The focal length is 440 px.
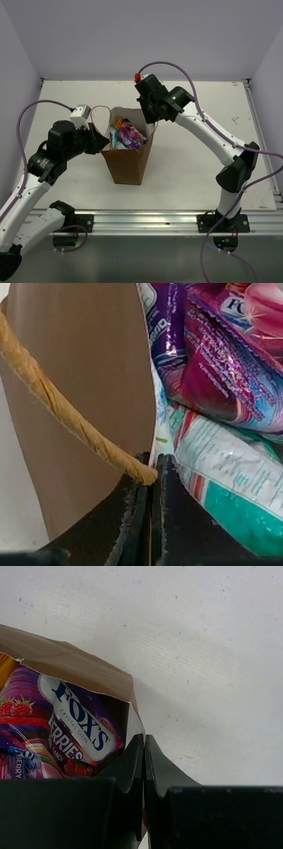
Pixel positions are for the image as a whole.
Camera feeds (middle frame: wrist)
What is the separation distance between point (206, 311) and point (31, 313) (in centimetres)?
7.4

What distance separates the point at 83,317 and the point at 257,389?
0.076 metres

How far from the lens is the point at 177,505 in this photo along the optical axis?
0.103m

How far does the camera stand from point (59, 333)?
0.539ft

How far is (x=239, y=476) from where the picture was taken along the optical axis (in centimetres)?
17.6

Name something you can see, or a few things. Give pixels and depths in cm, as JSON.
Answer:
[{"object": "teal-white packet", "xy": [259, 490], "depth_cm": 17.5}]

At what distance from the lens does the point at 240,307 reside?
0.190 metres

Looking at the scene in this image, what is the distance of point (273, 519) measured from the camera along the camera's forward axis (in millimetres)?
171

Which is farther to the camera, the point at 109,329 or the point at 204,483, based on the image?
the point at 204,483

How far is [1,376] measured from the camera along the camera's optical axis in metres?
0.357

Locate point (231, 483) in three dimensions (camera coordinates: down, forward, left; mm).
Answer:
(23, 175, -36)

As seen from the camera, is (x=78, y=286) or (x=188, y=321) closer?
(x=78, y=286)

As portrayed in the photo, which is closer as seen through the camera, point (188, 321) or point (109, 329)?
point (109, 329)

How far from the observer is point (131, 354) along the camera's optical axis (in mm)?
129

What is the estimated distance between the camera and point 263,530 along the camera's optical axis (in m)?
0.170

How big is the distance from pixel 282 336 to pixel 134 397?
0.095m

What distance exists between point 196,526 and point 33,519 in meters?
0.291

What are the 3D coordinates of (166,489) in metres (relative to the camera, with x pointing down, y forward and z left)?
(0.016, 0.114, -0.007)
